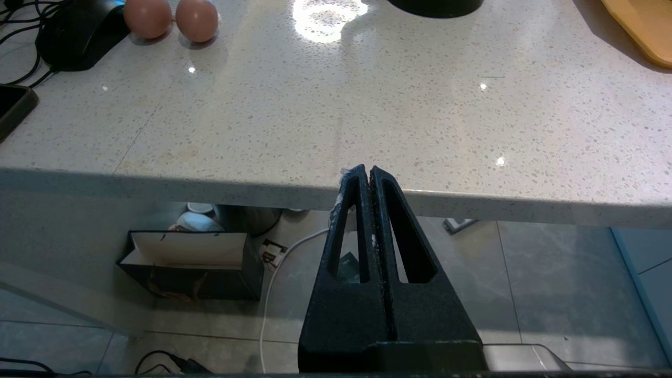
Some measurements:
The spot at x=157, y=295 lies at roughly 109.6 centimeters from the camera.
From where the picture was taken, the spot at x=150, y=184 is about 29.9 centimeters away.
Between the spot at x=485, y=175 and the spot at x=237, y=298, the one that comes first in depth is the spot at x=485, y=175.
